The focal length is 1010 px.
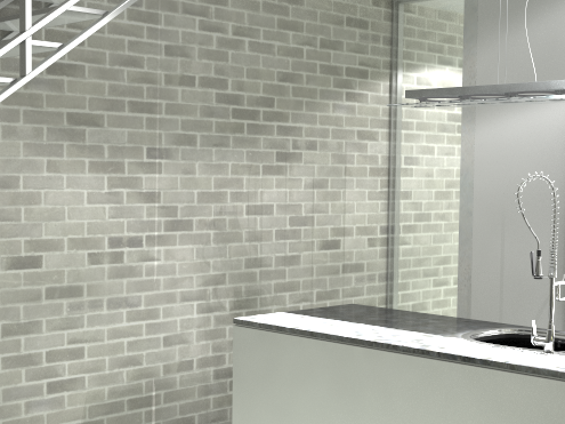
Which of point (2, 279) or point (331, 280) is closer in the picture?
point (2, 279)

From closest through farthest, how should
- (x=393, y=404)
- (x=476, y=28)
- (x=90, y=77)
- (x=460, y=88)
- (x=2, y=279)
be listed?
1. (x=393, y=404)
2. (x=460, y=88)
3. (x=2, y=279)
4. (x=90, y=77)
5. (x=476, y=28)

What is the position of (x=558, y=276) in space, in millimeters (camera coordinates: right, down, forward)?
(1599, 371, 5860)

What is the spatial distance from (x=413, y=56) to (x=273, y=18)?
1.25 m

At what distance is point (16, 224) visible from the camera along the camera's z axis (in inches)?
212

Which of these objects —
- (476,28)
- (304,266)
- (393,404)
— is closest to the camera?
(393,404)

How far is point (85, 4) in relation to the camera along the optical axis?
18.5 ft

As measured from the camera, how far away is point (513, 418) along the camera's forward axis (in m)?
3.89

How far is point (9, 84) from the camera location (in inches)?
174

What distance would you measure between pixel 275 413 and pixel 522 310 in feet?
6.36

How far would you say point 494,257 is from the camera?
6165mm

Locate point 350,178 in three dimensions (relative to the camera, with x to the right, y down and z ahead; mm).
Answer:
(491, -237, 7277)

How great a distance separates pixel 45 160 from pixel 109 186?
0.44m

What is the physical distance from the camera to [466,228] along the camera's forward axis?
6.31 metres

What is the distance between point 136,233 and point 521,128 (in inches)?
92.8

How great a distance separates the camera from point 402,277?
750cm

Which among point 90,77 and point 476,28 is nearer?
point 90,77

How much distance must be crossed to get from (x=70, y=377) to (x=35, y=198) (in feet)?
3.38

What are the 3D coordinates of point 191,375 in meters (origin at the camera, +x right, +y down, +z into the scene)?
(-0.57, 1.02, 6.28)

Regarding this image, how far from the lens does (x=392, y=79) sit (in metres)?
7.54

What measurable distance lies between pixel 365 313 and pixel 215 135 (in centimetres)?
172

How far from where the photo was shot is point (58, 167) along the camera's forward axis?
18.3 feet
